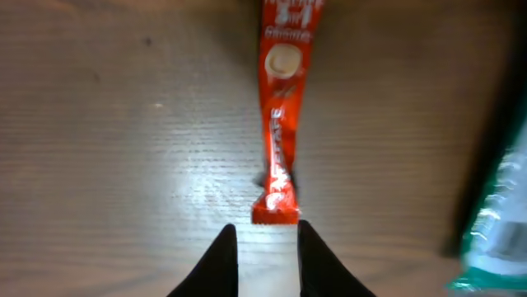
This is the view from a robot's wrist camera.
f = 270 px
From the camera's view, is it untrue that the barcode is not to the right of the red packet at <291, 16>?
Yes.
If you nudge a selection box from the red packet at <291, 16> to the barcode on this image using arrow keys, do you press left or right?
Right.
